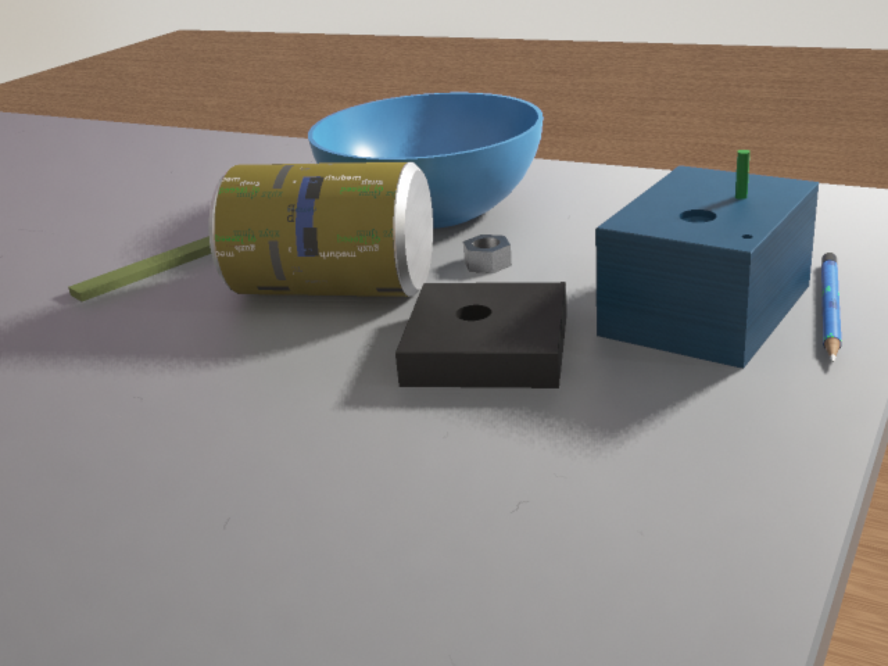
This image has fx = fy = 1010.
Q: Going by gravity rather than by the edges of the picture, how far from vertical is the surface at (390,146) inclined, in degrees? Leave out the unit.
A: 30
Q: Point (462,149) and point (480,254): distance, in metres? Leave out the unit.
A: 0.17
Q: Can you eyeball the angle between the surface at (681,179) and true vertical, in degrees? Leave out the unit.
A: 90
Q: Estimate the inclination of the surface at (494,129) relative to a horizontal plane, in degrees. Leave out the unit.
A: 68
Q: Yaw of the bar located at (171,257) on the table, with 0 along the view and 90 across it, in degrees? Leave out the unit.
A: 49
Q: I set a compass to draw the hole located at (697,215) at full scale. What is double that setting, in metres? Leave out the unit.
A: 0.02
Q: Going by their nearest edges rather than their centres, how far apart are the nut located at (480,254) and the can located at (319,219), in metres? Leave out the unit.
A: 0.02
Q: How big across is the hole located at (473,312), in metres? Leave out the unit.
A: 0.02
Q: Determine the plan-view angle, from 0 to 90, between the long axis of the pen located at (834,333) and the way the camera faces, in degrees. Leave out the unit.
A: 20
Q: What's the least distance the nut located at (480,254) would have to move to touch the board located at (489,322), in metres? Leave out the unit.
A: 0.05
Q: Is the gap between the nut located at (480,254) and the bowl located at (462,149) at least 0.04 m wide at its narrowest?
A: Nope.
